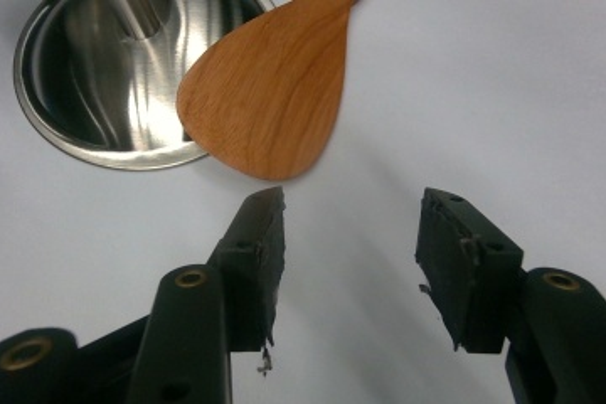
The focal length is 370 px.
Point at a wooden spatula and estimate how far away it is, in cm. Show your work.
Pixel: (260, 86)
Opposite edges: (186, 75), (340, 93)
Apparent size = sqrt((340 - 186)^2 + (93 - 75)^2) = 155 px
Physical size ≈ 7.9 cm
Distance = focal length * physical size / apparent size = 370 * 7.9 / 155 = 18.9 cm
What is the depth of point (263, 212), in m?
0.09
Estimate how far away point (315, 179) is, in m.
0.19
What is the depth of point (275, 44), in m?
0.20
